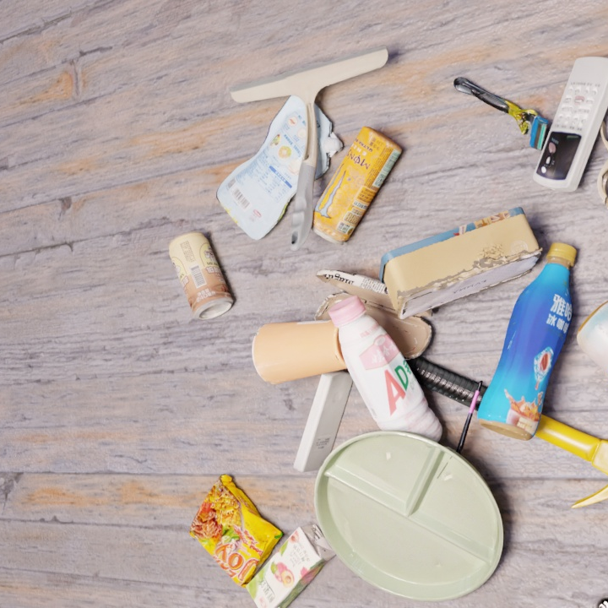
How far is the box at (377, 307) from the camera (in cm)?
95.0
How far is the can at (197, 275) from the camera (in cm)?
109.6
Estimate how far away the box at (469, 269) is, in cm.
86.0
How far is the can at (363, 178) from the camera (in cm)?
98.2
